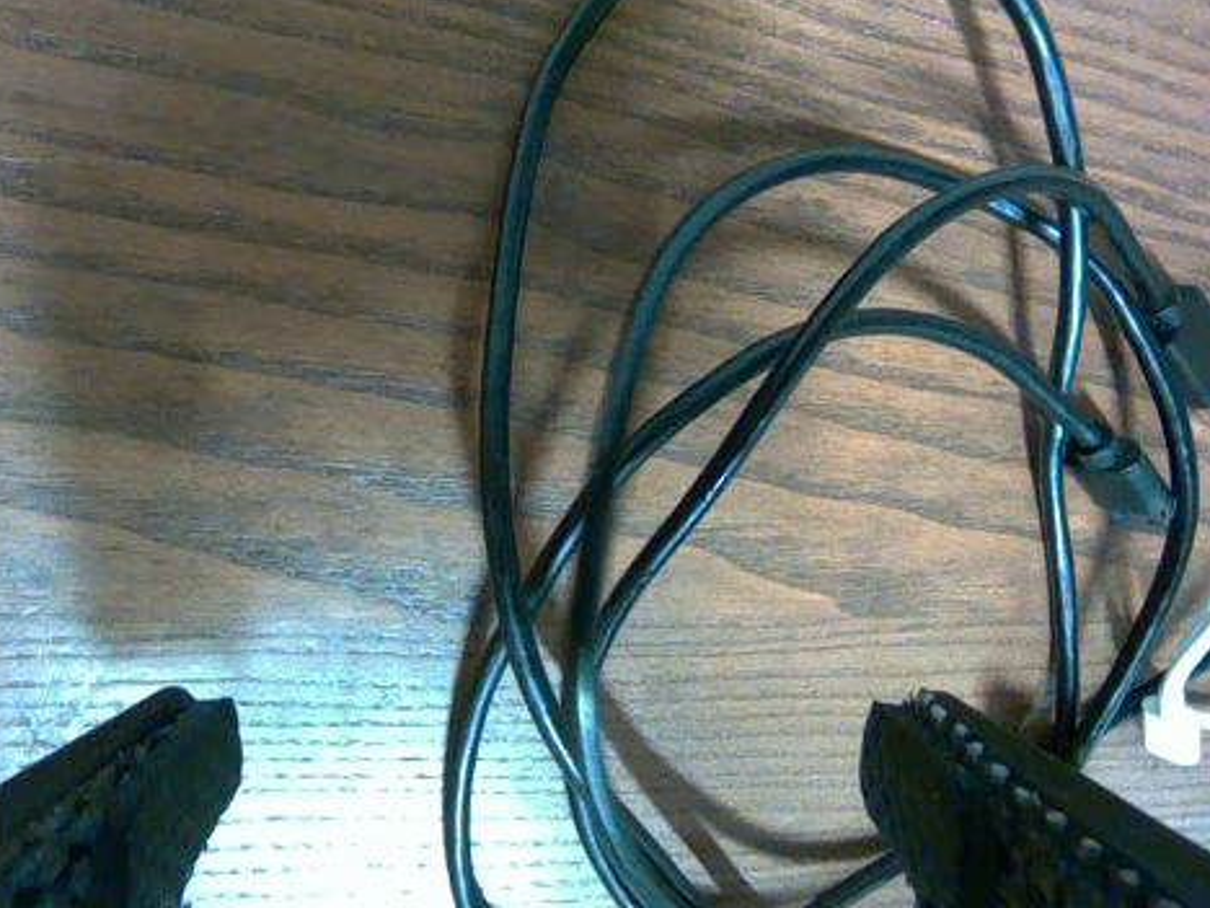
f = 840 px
Input: Is the width of the small plug at column 1115, row 472 above 2.9 cm?
A: No B: Yes
Output: A: No
